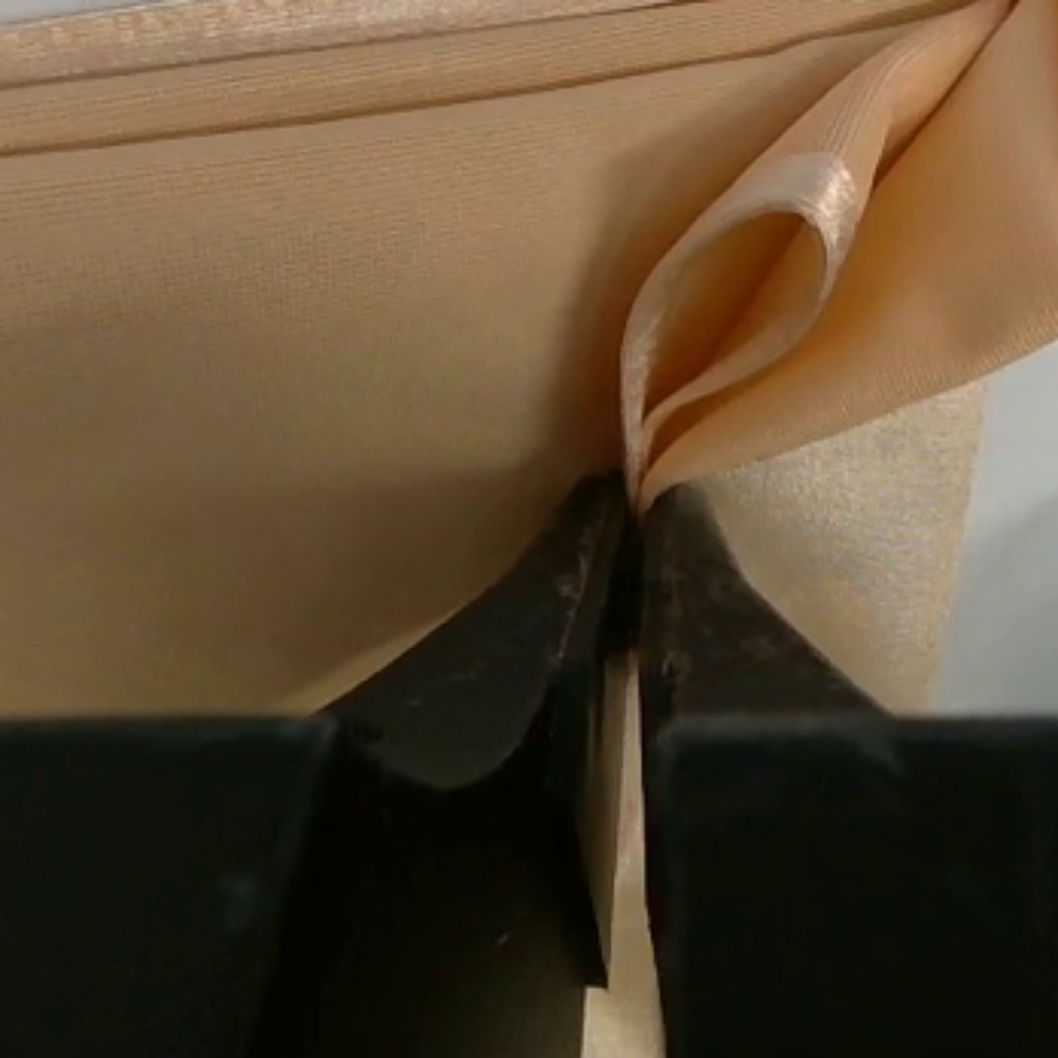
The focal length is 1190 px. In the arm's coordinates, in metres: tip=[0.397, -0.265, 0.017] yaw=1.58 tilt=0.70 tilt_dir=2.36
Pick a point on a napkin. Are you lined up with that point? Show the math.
Napkin: pixel (165, 418)
Spot straight below the gripper: (639, 502)
Offset right in the image ≈ -0.052 m
Offset up in the image ≈ 0.024 m
Image right, in the arm's axes = (cos(yaw), sin(yaw)) = (cos(1.58), sin(1.58)) = (-0.009, 1.000)
Image up, in the arm's axes = (-sin(yaw), cos(yaw)) = (-1.000, -0.009)
Move = offset right × image right + offset up × image up = -0.052 × (-0.009, 1.000) + 0.024 × (-1.000, -0.009) = (-0.024, -0.052) m
Target = tip + move = (0.397, -0.265) + (-0.024, -0.052) = (0.373, -0.317) m
Distance to move = √((-0.024)² + (-0.052)²) = 0.057 m
Lined up (within 0.02 m)? 0.057 ≥ 0.02, so no
